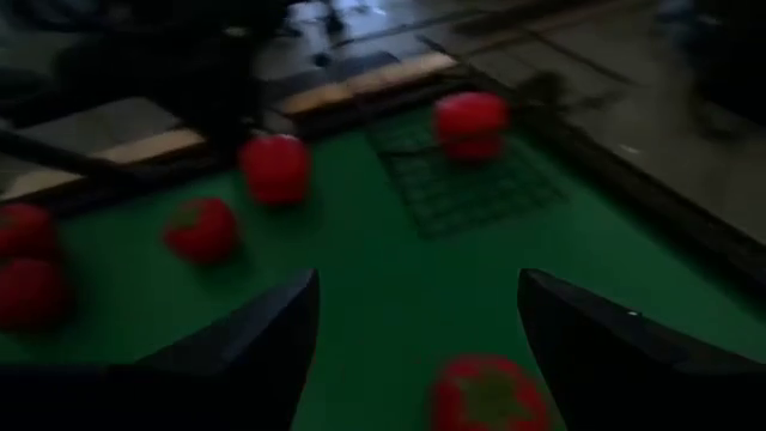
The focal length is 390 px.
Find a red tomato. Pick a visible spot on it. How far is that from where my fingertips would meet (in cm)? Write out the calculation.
Where the fingertips would meet: at (423, 283), depth ≈ 10.9 cm
Red tomato: at (487, 400), depth ≈ 21.5 cm
Forward = object depth − fingertip depth = 21.5 − 10.9 = 10.6 cm
Right of the fingertips ≈ 4.6 cm
Down from the fingertips ≈ 8.3 cm
Total distance = √(forward² + right² + down²) = √(10.6² + 4.6² + 8.3²) = 14.2 cm
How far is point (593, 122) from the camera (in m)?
2.05
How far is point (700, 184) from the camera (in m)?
1.61
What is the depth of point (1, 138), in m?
0.44
